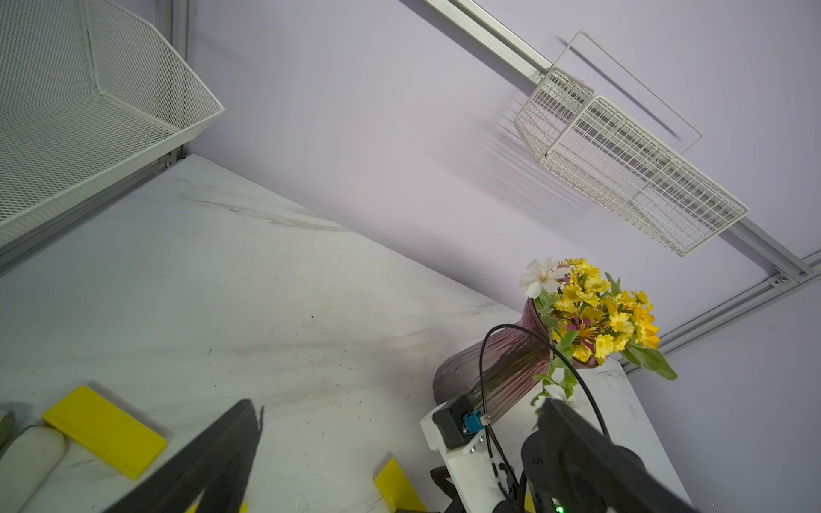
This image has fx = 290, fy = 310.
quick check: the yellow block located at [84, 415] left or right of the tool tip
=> left
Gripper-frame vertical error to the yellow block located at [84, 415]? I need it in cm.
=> down 14.6
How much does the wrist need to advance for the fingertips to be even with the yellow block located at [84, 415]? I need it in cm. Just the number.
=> 10.3
